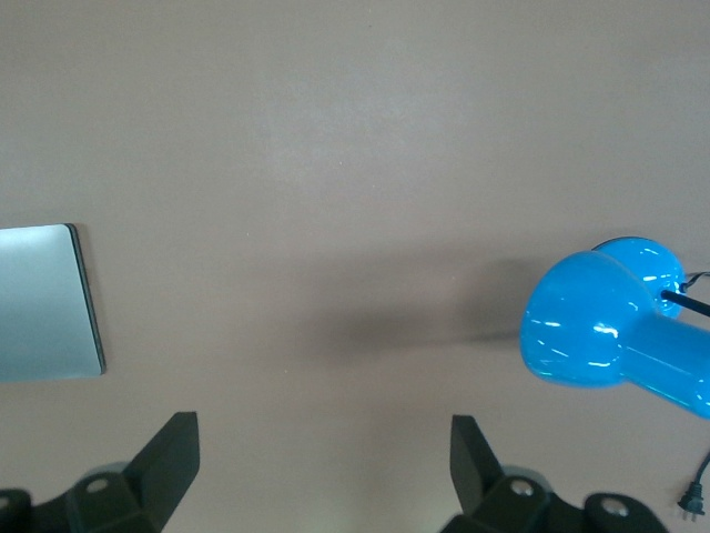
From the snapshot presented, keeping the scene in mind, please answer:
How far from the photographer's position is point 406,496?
2.010ft

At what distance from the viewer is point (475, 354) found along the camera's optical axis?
566 millimetres

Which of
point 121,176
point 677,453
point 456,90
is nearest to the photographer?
point 456,90

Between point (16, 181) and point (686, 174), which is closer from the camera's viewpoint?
point (686, 174)

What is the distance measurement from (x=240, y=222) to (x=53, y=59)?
29.6 centimetres

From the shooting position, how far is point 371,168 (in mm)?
525

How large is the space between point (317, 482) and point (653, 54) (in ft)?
2.267

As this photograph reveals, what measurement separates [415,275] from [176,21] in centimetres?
41.8

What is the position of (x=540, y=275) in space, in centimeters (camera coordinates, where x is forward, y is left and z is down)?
(54.2, -23.2, 1.0)

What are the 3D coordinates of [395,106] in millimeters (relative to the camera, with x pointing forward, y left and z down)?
(509, -45, -193)

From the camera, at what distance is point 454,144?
51.5 centimetres

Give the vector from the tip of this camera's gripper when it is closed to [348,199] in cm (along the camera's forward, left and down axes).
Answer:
(36.9, 0.0, -14.5)

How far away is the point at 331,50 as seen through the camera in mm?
500

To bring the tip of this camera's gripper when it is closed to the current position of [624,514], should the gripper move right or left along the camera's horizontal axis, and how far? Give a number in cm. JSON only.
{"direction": "right", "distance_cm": 6.8}

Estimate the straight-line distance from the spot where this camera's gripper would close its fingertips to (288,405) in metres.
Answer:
0.456

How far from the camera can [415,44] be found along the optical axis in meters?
0.495

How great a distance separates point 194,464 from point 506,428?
52.8 cm

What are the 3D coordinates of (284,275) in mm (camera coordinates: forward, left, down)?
(556, 95, 10)

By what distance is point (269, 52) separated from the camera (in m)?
0.504

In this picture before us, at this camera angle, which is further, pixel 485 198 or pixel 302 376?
pixel 302 376

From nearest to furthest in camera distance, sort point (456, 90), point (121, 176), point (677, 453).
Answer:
point (456, 90) < point (121, 176) < point (677, 453)

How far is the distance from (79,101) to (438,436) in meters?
0.636

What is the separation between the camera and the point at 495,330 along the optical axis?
558 millimetres

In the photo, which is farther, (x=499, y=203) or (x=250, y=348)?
(x=250, y=348)

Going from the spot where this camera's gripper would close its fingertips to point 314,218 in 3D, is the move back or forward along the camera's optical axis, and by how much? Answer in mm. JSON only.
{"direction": "forward", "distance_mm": 376}

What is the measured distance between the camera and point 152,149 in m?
0.532

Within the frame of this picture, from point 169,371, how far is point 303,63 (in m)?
0.439
